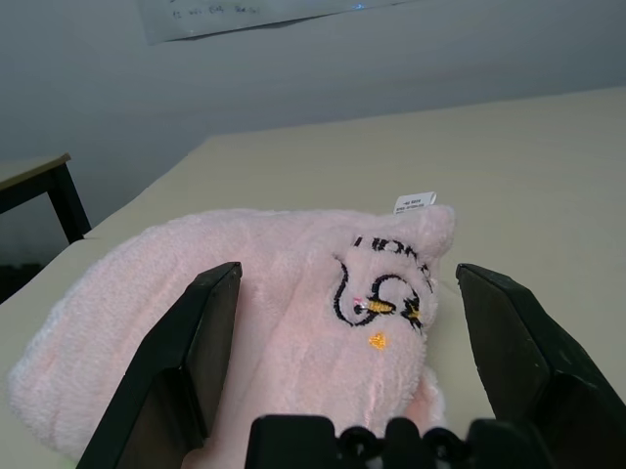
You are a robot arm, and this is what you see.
depth from camera for the spot at pixel (144, 425)
Report lengths in centimetres. A rough figure will do. roughly 7cm
depth from camera for the spot at pixel (54, 35)
Report lengths in centimetres. A rough figure will do. roughly 115cm
depth from camera for the spot at pixel (621, 205)
Report lengths in centimetres. A rough figure will do. roughly 36cm
depth from camera for the spot at pixel (426, 221)
Report lengths in centimetres. A rough figure will do. roughly 17cm
depth from camera for the spot at pixel (480, 253)
Report lengths in centimetres. A rough figure will do. roughly 31cm
depth from camera for the spot at pixel (495, 395)
Report lengths in centimetres. A rough figure will do. roughly 10cm
Work out how far the spot at pixel (317, 277) is from the camera's viewpoint. Report lengths in centimetres. A rough figure will do. roughly 14cm
